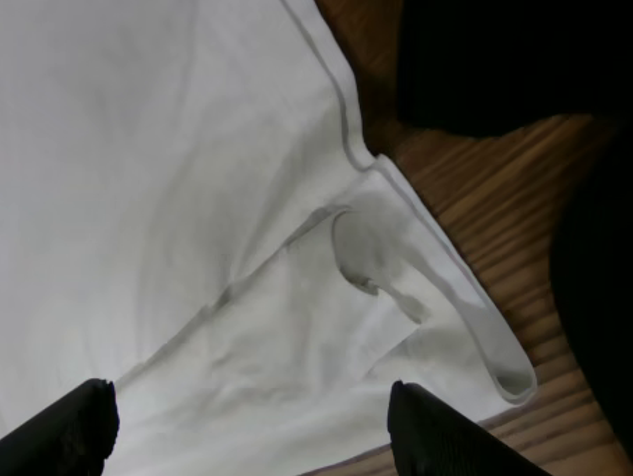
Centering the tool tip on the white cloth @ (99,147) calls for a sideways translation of 8 cm to the left.
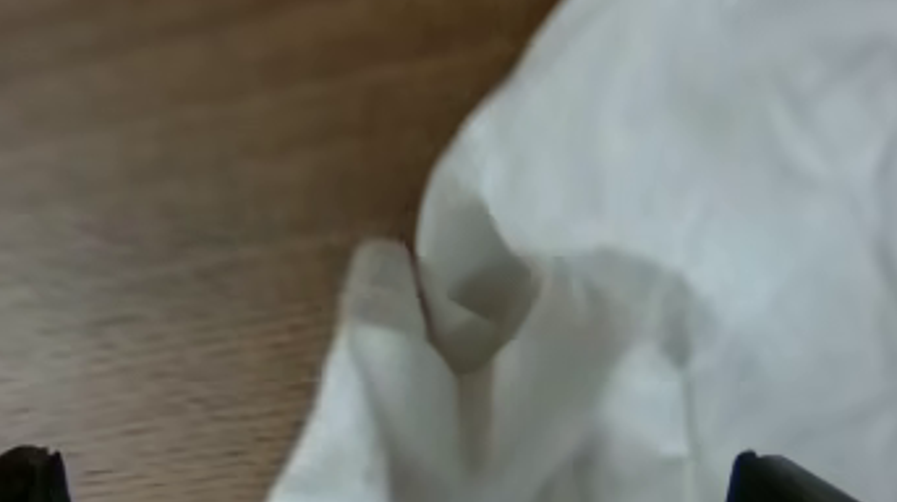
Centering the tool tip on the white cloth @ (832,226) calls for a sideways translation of 7 cm to the right.
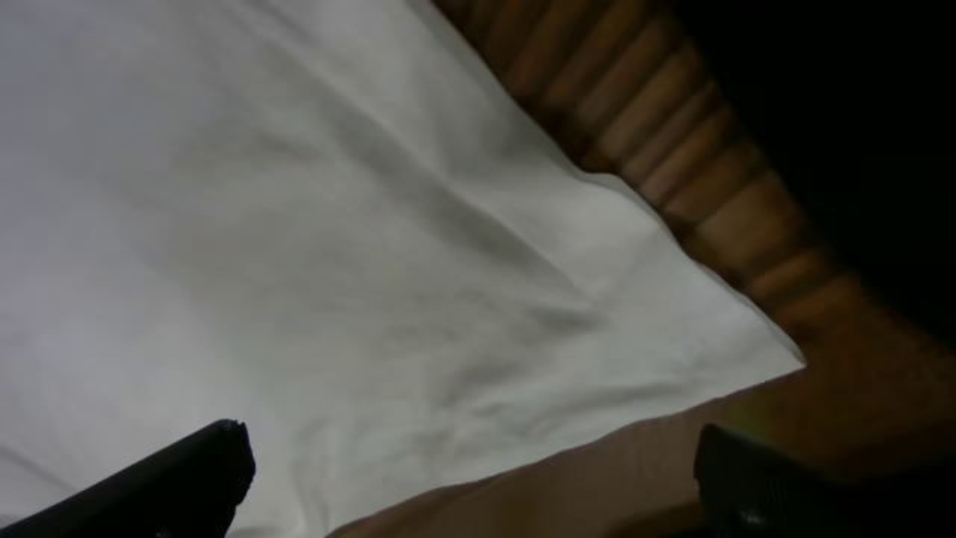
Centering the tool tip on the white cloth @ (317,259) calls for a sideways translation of 5 cm to the left.
